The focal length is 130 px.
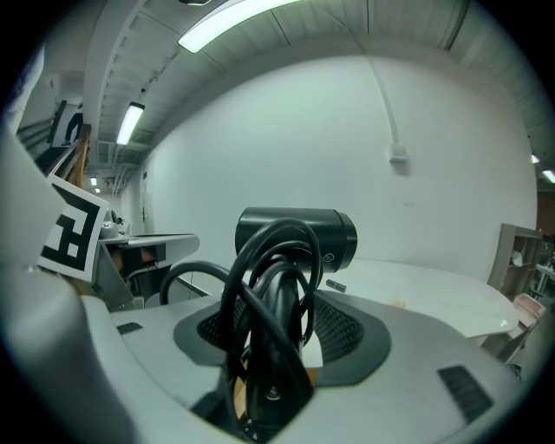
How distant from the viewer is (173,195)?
1.322 meters

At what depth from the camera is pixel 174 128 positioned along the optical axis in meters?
1.268

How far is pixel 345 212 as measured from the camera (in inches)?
25.62

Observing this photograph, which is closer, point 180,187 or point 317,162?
point 317,162

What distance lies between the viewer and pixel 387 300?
312mm

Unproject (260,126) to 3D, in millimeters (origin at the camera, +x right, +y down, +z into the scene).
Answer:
(-128, -681, 790)

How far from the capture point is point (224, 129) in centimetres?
91.9

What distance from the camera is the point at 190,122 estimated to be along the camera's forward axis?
111.4 cm

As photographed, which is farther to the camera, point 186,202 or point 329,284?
point 186,202

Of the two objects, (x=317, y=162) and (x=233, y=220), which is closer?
(x=317, y=162)

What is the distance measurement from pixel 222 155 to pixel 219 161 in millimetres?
54

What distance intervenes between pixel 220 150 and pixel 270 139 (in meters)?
0.458

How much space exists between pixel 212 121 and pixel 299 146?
92.6 cm

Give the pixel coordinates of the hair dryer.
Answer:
(294, 236)

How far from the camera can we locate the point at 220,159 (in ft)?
3.134

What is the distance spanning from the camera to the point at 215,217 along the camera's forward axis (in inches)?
40.85

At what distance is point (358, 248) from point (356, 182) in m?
0.350

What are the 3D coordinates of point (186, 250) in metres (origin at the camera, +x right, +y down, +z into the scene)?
(-0.129, 0.037, 0.160)
